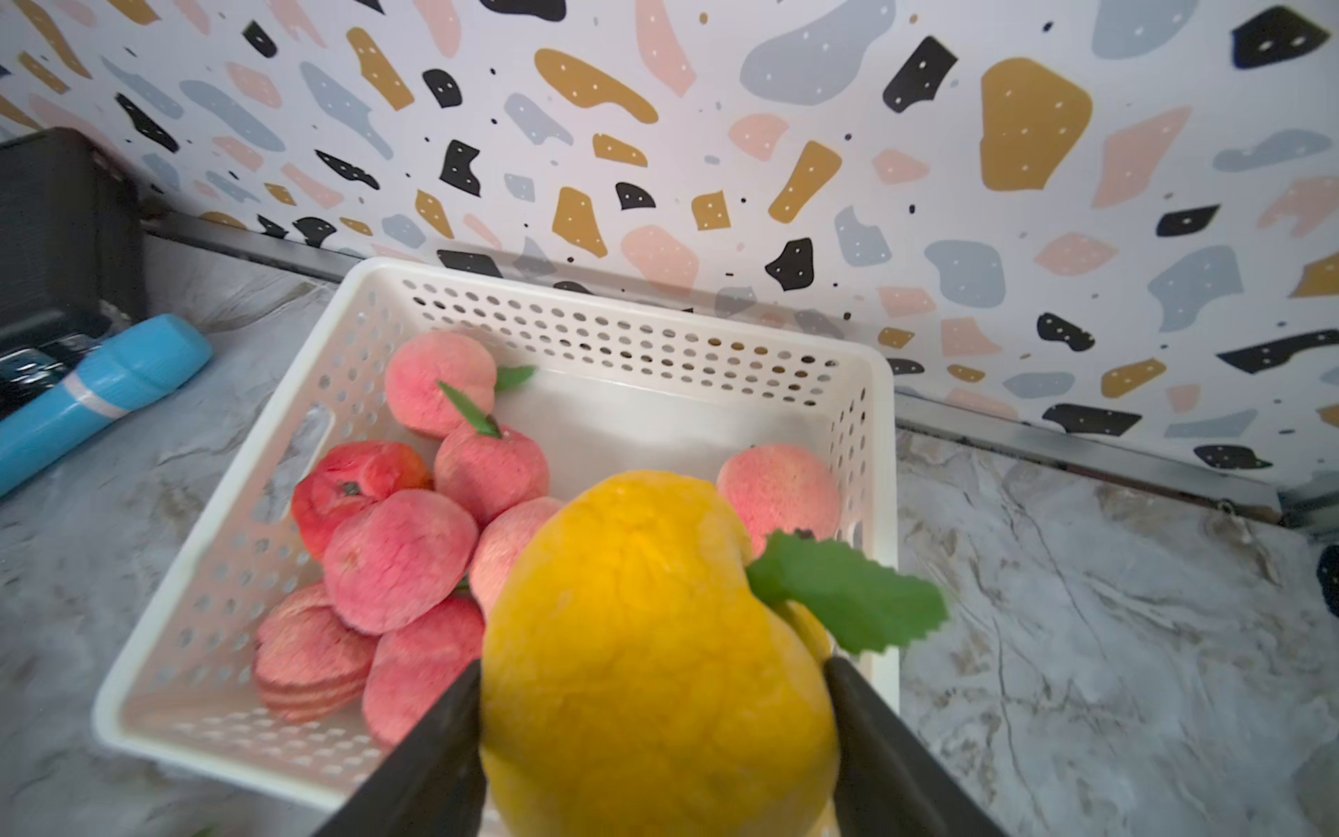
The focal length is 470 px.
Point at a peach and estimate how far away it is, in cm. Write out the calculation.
Location: (397, 556)
Endpoints: (370, 507), (429, 607)
Size in the image = √((429 − 370)² + (607 − 507)²) = 116 px
Real size ≈ 5.1 cm
Depth = focal length × real size / size in the image = 470 × 5.1 / 116 = 20.7 cm
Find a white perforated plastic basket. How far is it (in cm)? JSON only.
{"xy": [657, 388], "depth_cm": 34.9}
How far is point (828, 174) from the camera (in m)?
0.25
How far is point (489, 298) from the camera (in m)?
0.30
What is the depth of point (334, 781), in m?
0.20
